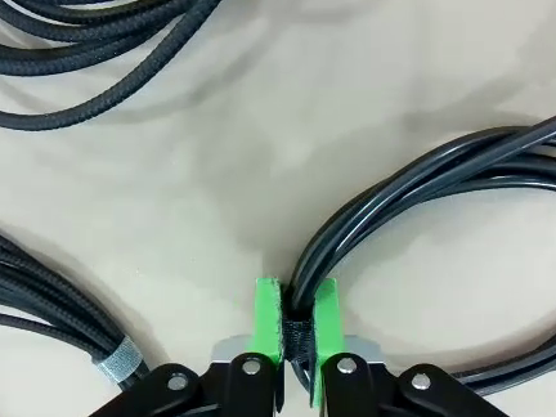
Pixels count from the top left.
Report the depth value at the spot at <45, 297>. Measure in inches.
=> 5.9 in.
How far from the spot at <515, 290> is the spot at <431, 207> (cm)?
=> 5.3 cm.
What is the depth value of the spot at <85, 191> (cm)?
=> 14.7 cm.
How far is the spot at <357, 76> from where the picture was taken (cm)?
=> 13.2 cm.
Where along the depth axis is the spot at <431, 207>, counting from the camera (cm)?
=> 14.8 cm.
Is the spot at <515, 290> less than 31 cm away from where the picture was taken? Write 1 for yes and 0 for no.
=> 1
